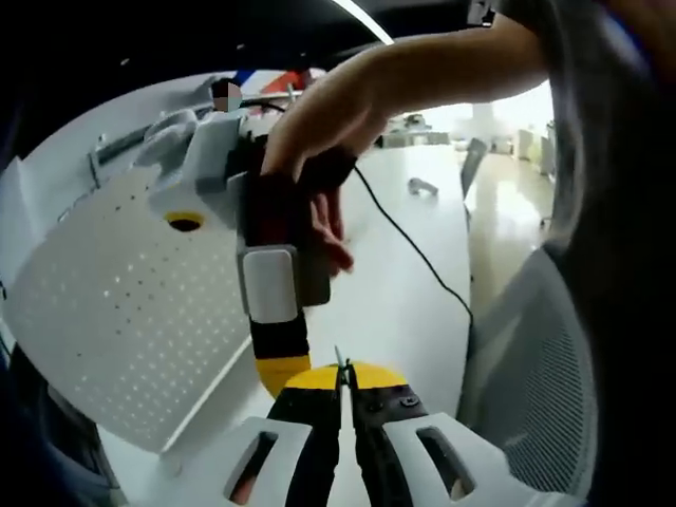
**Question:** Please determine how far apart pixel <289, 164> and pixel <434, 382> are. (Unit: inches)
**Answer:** Just about 12.4 in.

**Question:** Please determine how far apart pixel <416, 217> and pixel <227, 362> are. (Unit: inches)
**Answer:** Just about 24.7 in.

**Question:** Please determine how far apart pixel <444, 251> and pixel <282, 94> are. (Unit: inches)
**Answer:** Just about 143.1 in.

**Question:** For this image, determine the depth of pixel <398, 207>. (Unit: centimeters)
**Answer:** 72.9 cm from the camera.

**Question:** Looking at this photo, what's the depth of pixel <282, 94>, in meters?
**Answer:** Maybe 2.773 m.

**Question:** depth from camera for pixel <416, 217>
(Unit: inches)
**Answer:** That's 25.7 in.

